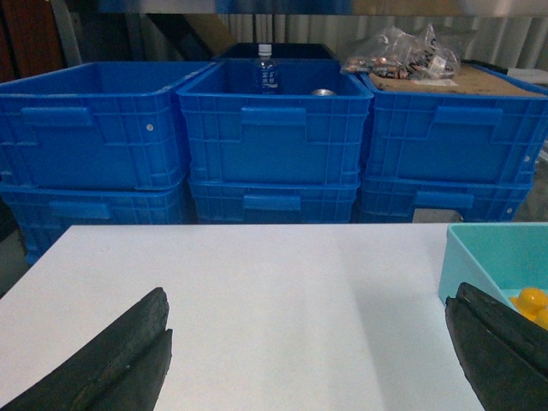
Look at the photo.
How far does the camera sit from the point at <20, 292>? Give it in inches. Answer: roughly 18.0 inches
How far does the camera sit from the white counter at <257, 292>? Give it in inches. Answer: roughly 18.0 inches
How far does the camera sit from the point at <224, 229>? Give it in inches. Answer: roughly 23.1 inches
How far does the camera sit from the point at <145, 360>? Give it in inches. Answer: roughly 3.4 inches
How far does the camera sit from the point at <357, 250>? Give it in inches. Answer: roughly 21.2 inches
How far does the camera sit from the point at <332, 360>? Give it in inches. Answer: roughly 14.4 inches
Compute the depth of the point at <187, 387> in camera coordinates. Give it in inches. Answer: roughly 13.3 inches
Find the distance between the point at <255, 230> and the camera. Give it in inches. Answer: roughly 22.9 inches
